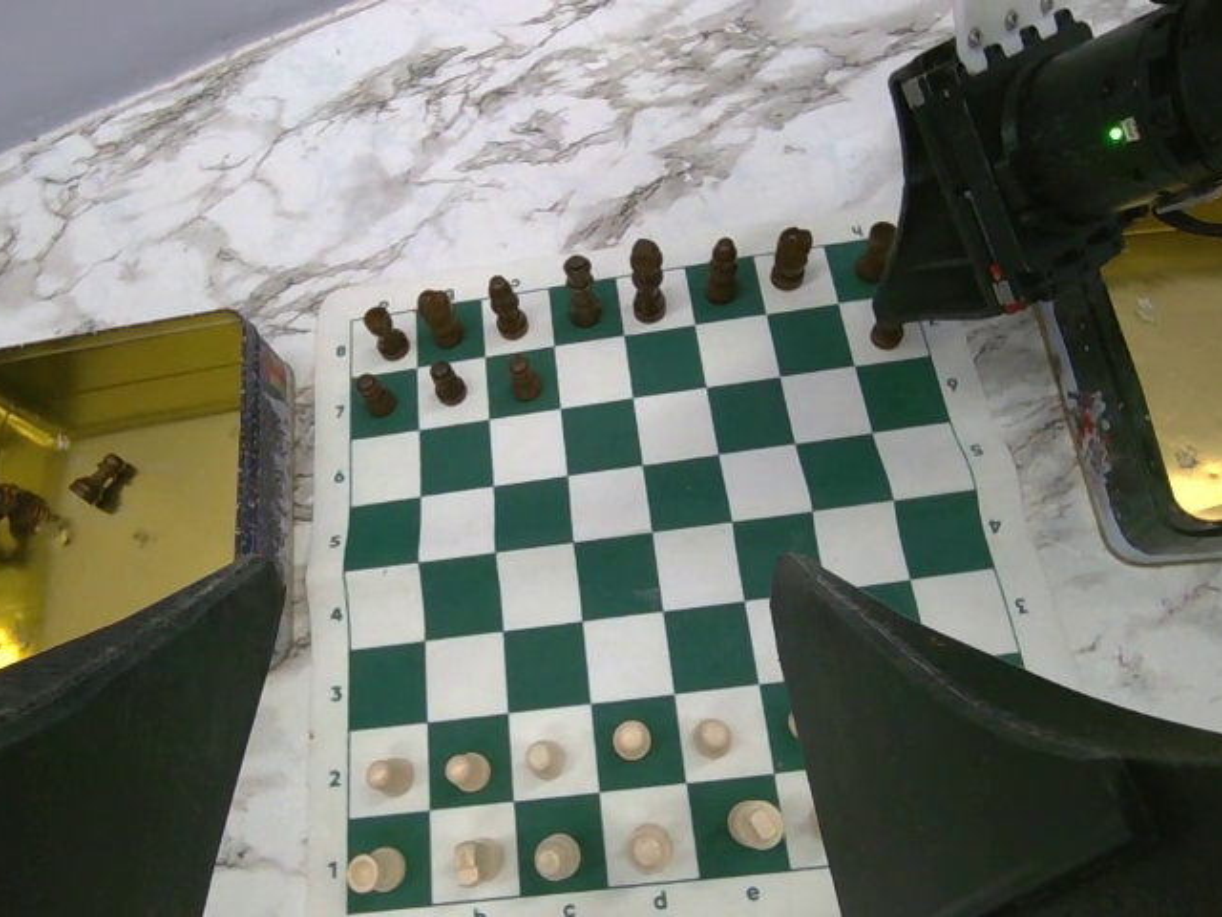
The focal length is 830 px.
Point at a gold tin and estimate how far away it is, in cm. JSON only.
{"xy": [165, 392], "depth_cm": 44.9}
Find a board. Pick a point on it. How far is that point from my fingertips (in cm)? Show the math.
Where the fingertips would meet: at (523, 573), depth ≈ 14.9 cm
Board: at (552, 533), depth ≈ 39.7 cm
Ahead = object depth - fingertip depth = 39.7 - 14.9 = 24.8 cm
Right of the fingertips ≈ 0.2 cm
Down from the fingertips ≈ 1.3 cm
Distance = sqrt(ahead^2 + right^2 + down^2) = sqrt(24.8^2 + 0.2^2 + 1.3^2) = 24.8 cm
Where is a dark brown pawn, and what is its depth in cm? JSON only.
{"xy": [379, 396], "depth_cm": 42.2}
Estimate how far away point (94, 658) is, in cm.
9.5
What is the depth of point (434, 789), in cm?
35.9
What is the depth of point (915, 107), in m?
0.30
